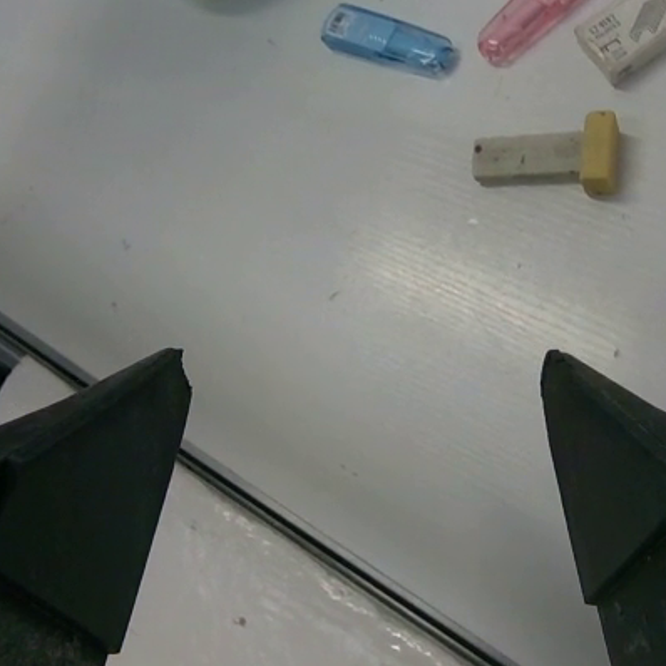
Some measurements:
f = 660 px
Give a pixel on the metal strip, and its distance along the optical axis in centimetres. (340,558), 31.4 cm
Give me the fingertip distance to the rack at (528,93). rack not visible
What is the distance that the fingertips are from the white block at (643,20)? 23.8 cm
